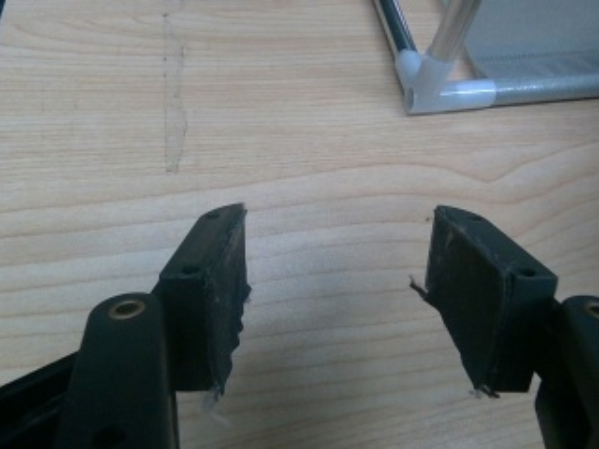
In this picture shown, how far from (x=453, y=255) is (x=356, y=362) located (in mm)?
50

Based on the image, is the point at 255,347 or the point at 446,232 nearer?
the point at 446,232

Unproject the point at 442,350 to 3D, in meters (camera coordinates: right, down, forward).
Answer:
(0.045, 0.039, 0.126)

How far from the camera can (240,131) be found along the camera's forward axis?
0.531 ft

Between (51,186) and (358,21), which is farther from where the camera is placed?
(358,21)

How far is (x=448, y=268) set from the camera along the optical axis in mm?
95

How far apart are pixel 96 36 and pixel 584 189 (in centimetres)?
21.7

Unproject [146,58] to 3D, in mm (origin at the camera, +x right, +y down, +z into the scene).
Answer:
(-68, -74, 179)

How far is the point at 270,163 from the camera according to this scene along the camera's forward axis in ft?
0.509

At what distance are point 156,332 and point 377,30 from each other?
178 millimetres

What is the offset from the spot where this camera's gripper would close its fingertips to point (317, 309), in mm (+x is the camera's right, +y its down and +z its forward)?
(-5, 21, 18)

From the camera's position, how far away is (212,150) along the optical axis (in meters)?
0.157

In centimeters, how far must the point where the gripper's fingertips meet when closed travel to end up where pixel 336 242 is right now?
2.9

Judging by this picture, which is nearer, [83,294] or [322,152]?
[83,294]

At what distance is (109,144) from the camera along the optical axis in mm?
156

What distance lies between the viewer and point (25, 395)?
6.3cm

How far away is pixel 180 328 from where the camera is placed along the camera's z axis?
7.5cm

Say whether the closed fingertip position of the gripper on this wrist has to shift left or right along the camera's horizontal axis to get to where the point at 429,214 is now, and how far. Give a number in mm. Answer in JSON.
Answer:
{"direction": "right", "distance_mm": 37}

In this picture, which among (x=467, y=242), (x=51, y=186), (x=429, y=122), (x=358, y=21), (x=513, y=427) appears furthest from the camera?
(x=358, y=21)

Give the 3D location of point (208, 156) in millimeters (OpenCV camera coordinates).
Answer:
(-35, -26, 156)

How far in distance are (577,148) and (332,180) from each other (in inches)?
3.99

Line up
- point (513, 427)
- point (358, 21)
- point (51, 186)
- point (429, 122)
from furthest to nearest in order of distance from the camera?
point (358, 21) > point (429, 122) > point (51, 186) > point (513, 427)

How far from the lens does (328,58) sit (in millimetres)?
182

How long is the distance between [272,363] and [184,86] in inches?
4.70

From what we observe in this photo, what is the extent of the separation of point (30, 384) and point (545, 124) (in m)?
0.192

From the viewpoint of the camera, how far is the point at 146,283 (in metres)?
0.132

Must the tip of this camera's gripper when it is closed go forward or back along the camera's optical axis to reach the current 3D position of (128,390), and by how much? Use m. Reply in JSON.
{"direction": "back", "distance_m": 0.060}
